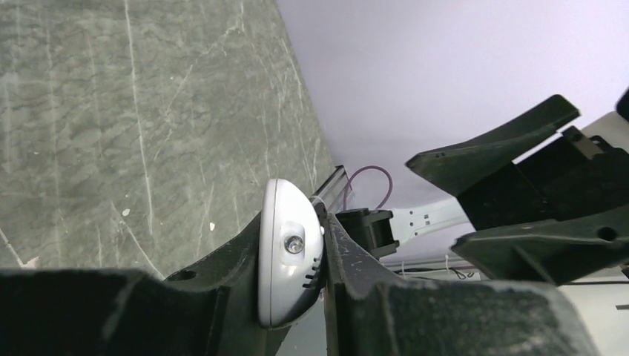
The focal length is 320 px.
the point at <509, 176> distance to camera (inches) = 9.3
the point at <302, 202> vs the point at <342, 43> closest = point at <302, 202>
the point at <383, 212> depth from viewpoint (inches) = 18.9
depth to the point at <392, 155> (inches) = 29.3
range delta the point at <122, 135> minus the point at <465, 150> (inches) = 3.7
